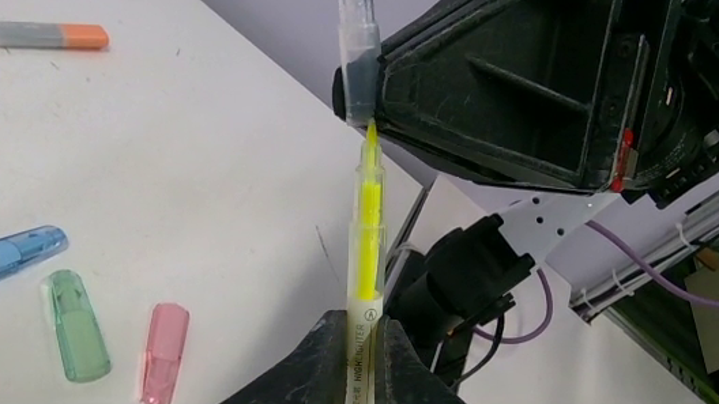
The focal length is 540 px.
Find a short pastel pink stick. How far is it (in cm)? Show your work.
Position in the image: (162, 351)
Opposite edges: (145, 353), (180, 359)
Apparent size = sqrt((180 - 145)^2 + (359 - 353)^2) = 36 px
Real size: about 2.5 cm
Distance from the camera = focal length * real size / apparent size = 540 * 2.5 / 36 = 37.5 cm
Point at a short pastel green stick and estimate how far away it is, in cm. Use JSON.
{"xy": [78, 325], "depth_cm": 36.5}
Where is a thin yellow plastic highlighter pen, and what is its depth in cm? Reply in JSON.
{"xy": [366, 216], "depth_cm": 12.8}
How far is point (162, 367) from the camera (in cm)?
38.3
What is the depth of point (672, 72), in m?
0.216
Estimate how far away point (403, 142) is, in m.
0.146
